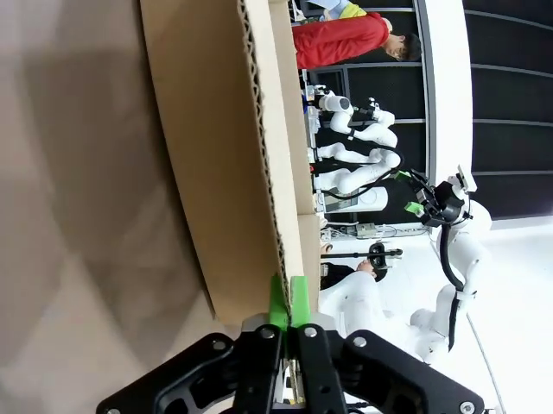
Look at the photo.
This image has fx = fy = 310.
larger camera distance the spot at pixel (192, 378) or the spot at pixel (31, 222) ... spot at pixel (31, 222)
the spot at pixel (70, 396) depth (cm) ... 12
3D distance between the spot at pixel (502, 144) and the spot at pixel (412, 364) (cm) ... 520
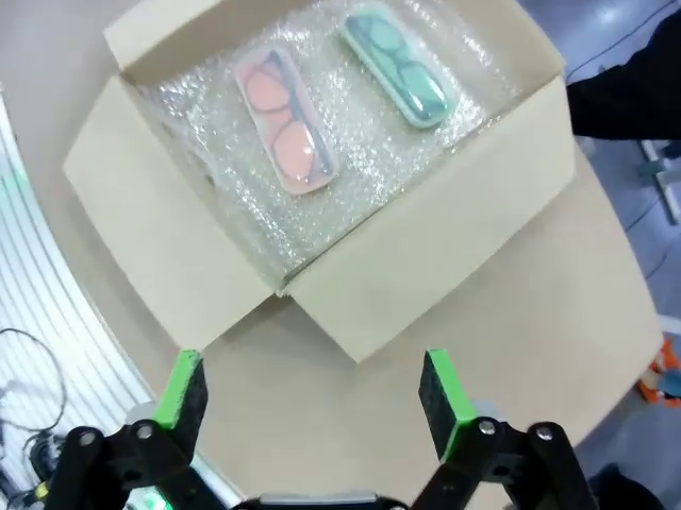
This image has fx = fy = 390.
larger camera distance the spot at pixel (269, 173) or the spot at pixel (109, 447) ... spot at pixel (269, 173)
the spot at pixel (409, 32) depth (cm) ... 38
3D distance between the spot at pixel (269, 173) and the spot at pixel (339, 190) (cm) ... 7
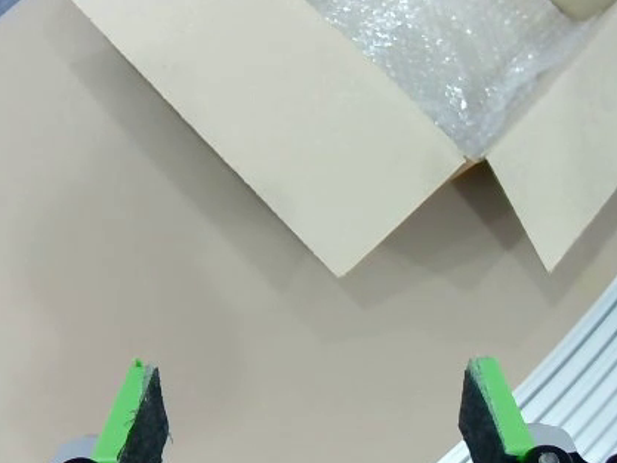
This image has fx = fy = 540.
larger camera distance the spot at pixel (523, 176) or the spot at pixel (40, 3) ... spot at pixel (40, 3)
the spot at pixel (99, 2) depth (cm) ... 41
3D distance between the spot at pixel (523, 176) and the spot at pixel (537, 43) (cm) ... 19
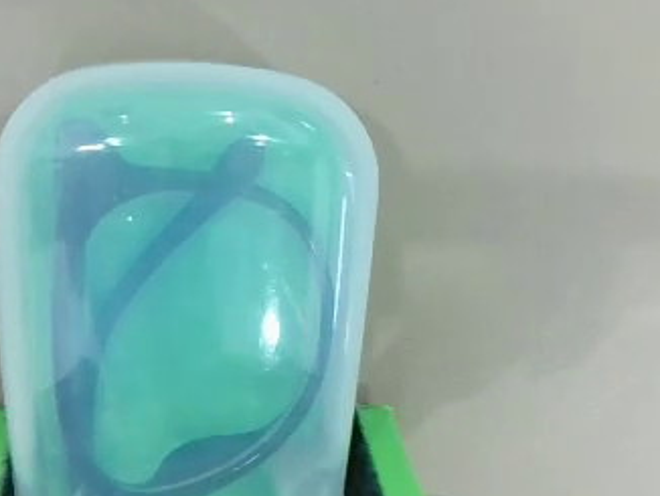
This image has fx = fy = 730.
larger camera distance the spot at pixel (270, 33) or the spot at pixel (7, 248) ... spot at pixel (270, 33)
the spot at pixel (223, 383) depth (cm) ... 12
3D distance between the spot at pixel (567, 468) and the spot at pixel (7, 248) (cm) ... 14
